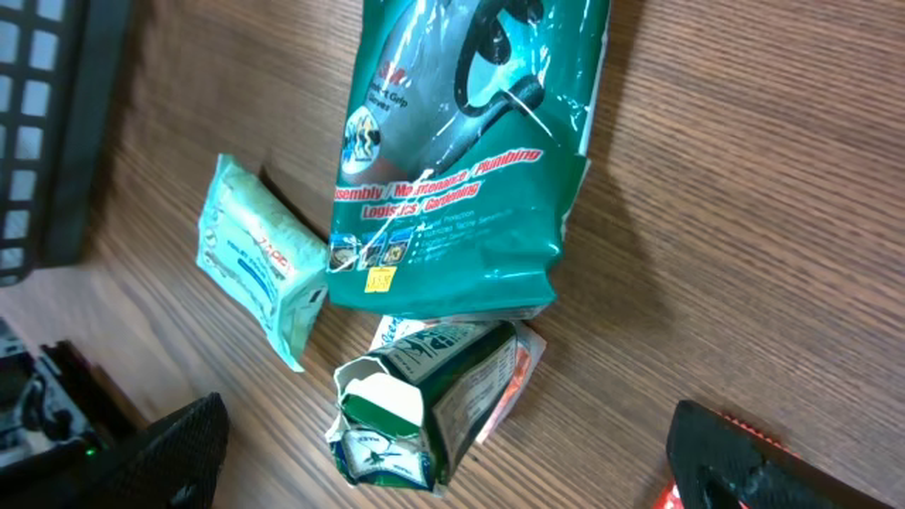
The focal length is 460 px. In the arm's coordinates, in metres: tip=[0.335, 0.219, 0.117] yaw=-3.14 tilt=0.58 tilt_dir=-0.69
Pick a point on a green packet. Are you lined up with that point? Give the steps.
Green packet: pixel (422, 388)
Going straight down, the gripper lands at: (577, 311)
Offset right in the picture ≈ -0.018 m
Offset up in the picture ≈ -0.002 m
Picture right, in the arm's axes = (cos(yaw), sin(yaw)) = (cos(-3.14), sin(-3.14)) = (-1.000, -0.002)
Picture up, in the arm's axes = (-sin(yaw), cos(yaw)) = (0.002, -1.000)
Move = offset right × picture right + offset up × picture up = -0.018 × (-1.000, -0.002) + (-0.002) × (0.002, -1.000) = (0.018, 0.002) m
New position = tip + move = (0.335, 0.219) + (0.018, 0.002) = (0.353, 0.221) m
Distance to move = √(0.018² + 0.002²) = 0.018 m
Lined up (within 0.02 m)? 0.018 < 0.02, so yes
